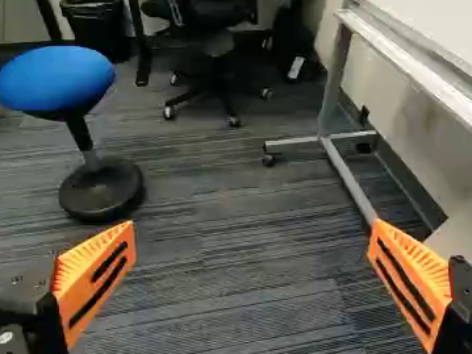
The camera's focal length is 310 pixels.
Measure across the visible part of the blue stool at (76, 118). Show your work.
True size ≈ 60.7 cm
Edge pixels: (35, 49), (129, 207)
Size in pixels = sqrt((129 - 35)^2 + (207 - 49)^2) = 184 px
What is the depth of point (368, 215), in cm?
111.5
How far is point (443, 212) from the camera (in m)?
1.14
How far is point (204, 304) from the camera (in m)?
0.98
